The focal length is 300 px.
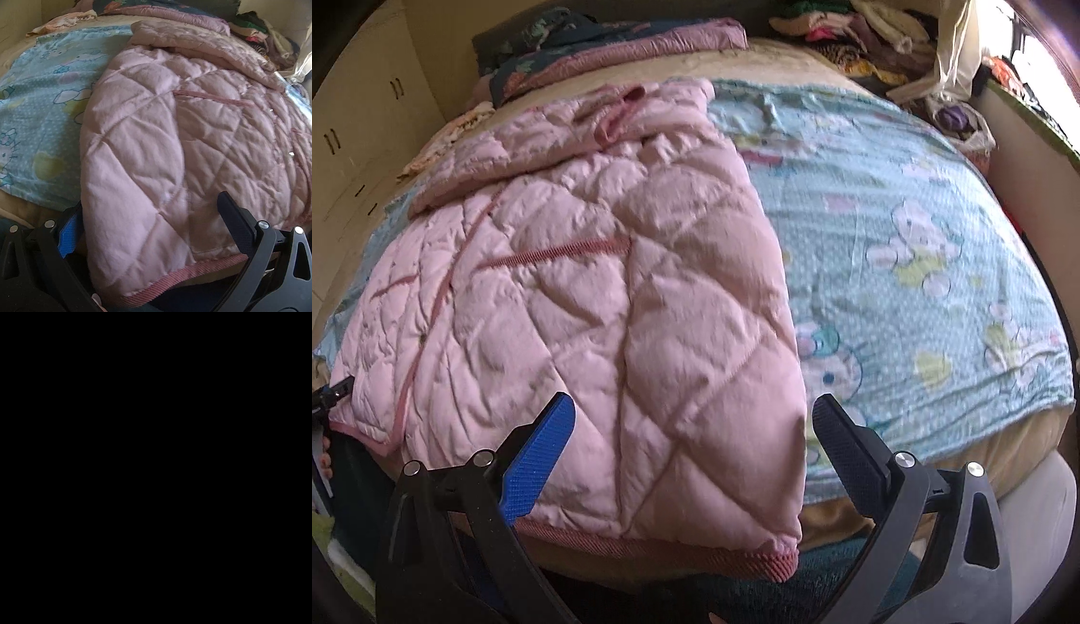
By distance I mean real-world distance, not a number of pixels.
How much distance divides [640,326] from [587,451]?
0.067 metres

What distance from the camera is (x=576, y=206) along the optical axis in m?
0.208

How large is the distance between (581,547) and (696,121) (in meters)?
0.382

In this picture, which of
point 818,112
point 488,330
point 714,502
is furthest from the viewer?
point 818,112

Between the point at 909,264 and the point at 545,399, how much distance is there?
26.2 cm

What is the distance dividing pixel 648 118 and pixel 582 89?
0.646 metres

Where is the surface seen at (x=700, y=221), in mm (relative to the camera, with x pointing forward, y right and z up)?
(177, 4, 59)

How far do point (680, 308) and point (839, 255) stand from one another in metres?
0.127

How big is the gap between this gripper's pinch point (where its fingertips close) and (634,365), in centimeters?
3.3

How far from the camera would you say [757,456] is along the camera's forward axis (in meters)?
0.101

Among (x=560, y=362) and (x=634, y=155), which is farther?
(x=634, y=155)

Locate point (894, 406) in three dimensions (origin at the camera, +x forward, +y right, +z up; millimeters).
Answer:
(135, 115, -52)

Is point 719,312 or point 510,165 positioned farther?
point 510,165

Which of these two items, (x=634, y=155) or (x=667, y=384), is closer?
(x=667, y=384)

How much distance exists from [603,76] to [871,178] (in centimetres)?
95.5

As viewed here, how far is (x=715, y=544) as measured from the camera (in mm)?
88

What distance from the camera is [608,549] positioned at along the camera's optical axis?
10.4cm

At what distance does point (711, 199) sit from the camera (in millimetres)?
186

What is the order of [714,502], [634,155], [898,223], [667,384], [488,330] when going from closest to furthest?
[714,502] < [667,384] < [488,330] < [898,223] < [634,155]

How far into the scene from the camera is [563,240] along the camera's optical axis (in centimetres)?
18.8

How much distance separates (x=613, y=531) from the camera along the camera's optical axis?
0.106m

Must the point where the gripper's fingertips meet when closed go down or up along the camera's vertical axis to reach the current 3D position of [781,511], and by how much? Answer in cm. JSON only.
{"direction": "down", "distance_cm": 3.6}

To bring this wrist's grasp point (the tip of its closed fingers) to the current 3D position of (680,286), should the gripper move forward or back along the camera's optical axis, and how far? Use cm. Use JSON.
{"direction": "forward", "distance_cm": 2.6}

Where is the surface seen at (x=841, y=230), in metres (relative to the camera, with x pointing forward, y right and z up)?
(0.203, 0.115, 0.066)

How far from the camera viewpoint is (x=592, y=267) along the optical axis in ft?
0.562

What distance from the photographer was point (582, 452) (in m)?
0.117

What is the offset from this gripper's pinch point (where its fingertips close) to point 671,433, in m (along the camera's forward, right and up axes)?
(-0.014, -0.011, -0.012)
